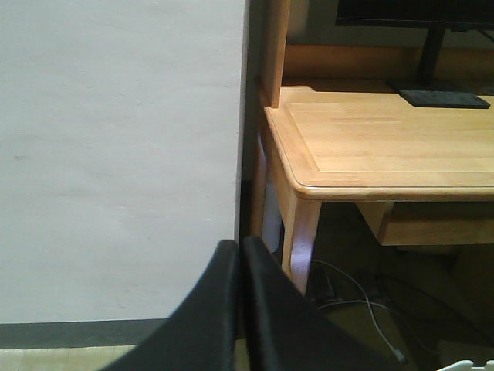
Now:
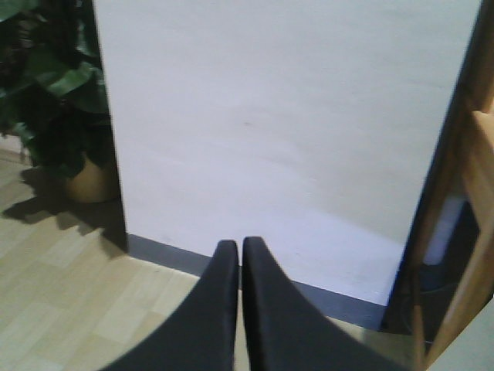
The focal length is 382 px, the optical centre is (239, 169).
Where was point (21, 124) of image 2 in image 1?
out of view
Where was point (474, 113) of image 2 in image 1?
[265, 109]
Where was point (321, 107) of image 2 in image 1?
[105, 124]
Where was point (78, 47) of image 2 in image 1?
out of view
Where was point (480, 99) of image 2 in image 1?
[270, 94]
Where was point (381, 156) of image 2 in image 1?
[187, 168]
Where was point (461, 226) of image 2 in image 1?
hidden
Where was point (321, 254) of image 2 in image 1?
[153, 283]
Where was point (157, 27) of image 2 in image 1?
out of view
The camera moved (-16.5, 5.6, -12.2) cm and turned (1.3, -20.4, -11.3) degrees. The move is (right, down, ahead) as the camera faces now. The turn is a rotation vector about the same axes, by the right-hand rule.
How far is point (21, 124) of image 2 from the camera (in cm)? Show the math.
In image 1: out of view, so can't triangulate
Depth by eye ≈ 130.3 cm
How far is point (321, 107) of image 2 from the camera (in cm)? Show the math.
In image 1: (105, 124)
Lens distortion: small
With the camera's turn undone = (105, 124) rotated by (-1.3, 20.4, 11.3) degrees = (255, 124)
Parallax in x = 255 − 321 = -66 px
Pixels from centre = 255 − 239 = 16 px
Depth = (focal length × move right − pixels from centre × move ahead) / parallax = (382 × (-16.5) − 16 × (-12.2)) / (-66) = (-6303 − (-195.2)) / (-66) = -6107.8 / (-66) = 92.5 cm
